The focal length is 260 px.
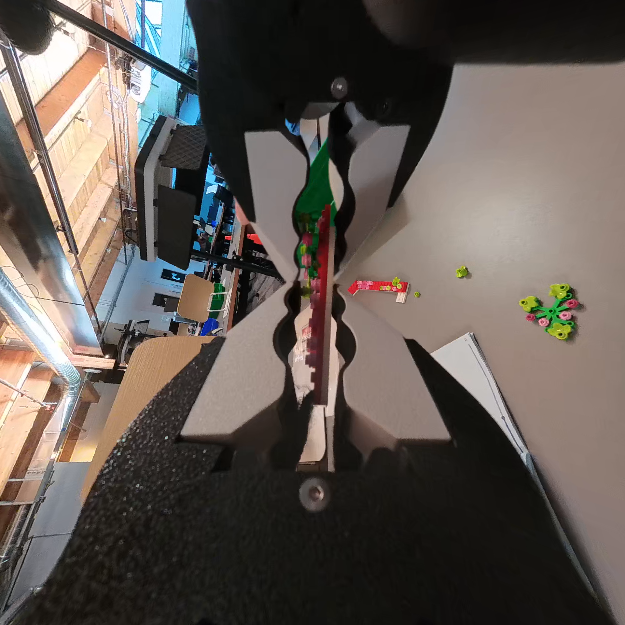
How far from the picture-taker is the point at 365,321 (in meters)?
0.104

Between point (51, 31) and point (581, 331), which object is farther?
point (51, 31)

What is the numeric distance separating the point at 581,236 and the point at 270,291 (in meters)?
3.647

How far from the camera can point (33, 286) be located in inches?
134.73

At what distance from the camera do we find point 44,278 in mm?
3325

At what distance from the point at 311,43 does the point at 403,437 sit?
4.56 inches

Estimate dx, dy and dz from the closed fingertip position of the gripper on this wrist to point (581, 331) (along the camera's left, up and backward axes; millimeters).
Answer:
(-231, -32, -74)

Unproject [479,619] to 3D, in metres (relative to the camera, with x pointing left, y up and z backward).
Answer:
(-0.024, -0.043, -0.037)

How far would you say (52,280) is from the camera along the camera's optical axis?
3.382 meters

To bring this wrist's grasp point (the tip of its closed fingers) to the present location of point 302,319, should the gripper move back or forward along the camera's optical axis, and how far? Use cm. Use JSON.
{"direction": "forward", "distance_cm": 58.7}

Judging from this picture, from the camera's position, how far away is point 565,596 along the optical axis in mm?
41

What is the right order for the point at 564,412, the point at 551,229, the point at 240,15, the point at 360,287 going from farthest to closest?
the point at 360,287
the point at 551,229
the point at 564,412
the point at 240,15

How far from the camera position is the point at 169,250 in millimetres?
633

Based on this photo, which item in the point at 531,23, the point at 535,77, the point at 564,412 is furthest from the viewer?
the point at 535,77

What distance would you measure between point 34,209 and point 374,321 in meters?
3.610

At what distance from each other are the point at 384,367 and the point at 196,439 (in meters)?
0.056

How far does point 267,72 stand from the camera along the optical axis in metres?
0.083

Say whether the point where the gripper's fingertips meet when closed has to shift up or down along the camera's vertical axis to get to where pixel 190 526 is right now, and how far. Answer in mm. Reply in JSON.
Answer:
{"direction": "down", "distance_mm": 52}

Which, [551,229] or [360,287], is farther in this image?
[360,287]

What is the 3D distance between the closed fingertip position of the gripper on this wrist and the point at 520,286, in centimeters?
24.9

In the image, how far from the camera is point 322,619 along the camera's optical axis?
0.037 m

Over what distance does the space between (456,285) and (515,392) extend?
0.139 m

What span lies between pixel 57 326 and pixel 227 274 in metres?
4.284

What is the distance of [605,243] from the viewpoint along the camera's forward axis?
0.736ft

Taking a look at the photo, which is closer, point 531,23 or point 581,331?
point 531,23

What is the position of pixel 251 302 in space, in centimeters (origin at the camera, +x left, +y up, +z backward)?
(109.7, 17.2, -468.9)

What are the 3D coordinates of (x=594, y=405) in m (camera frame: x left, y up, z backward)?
(-0.225, -0.074, -0.209)
